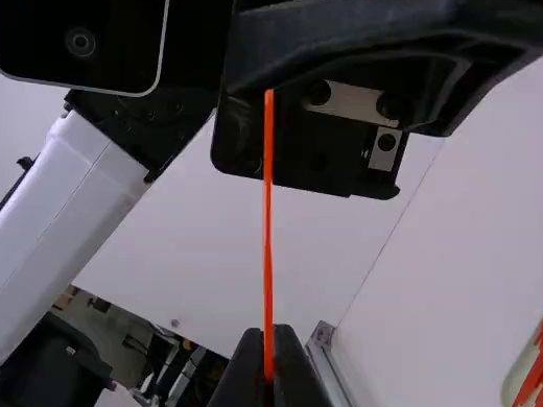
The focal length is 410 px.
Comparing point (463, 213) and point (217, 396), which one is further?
point (463, 213)

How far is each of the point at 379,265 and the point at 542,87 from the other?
40.8 cm

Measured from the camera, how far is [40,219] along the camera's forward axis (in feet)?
0.724

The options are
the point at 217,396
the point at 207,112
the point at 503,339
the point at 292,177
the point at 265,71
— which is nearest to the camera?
the point at 217,396

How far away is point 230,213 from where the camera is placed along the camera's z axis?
31.12 inches

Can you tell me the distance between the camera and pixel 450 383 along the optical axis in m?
0.503

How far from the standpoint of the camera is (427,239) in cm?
70.2

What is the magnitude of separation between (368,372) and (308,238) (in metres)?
0.266

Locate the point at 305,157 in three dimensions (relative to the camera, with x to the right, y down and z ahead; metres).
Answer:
(0.011, -0.015, 0.132)

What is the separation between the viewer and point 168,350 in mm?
1771

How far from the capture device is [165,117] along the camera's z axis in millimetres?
191

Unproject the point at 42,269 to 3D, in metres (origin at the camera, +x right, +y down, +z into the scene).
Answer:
(-0.131, 0.038, 0.232)

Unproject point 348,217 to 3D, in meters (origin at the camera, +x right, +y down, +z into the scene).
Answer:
(0.152, 0.028, 0.817)

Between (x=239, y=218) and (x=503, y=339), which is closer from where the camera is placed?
(x=503, y=339)

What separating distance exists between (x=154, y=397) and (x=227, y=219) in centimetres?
123.9

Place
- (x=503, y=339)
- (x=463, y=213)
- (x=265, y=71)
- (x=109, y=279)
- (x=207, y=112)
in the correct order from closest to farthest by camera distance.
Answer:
(x=265, y=71)
(x=207, y=112)
(x=503, y=339)
(x=463, y=213)
(x=109, y=279)

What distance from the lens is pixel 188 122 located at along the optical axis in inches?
7.66

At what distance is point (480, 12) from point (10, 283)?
0.868 ft

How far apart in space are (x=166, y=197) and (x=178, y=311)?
227mm

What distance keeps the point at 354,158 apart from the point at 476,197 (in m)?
0.580

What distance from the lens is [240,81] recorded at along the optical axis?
0.103 m

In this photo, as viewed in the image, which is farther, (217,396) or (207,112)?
(207,112)

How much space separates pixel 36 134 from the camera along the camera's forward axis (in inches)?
28.88
